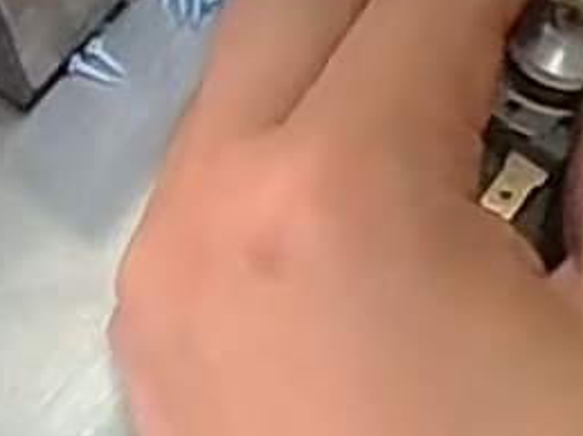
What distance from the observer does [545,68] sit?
0.730 ft

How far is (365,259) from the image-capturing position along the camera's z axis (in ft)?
0.570

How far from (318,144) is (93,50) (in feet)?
0.337

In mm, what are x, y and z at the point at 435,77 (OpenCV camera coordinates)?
(20, -19, 186)

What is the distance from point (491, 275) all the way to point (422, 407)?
0.067ft

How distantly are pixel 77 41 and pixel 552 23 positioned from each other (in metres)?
0.096

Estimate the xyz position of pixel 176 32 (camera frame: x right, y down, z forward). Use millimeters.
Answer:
(-23, -37, 273)

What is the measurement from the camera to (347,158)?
0.176 m

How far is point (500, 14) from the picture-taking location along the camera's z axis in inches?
7.82

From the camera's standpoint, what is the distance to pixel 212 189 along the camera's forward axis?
7.34 inches

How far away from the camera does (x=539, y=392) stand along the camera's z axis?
0.185m

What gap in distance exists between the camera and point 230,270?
0.185m

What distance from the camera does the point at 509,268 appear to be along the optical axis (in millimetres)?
184

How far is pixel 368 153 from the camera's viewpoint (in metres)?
0.176

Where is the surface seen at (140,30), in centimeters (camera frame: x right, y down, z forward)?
(-3.0, -3.7, 27.2)
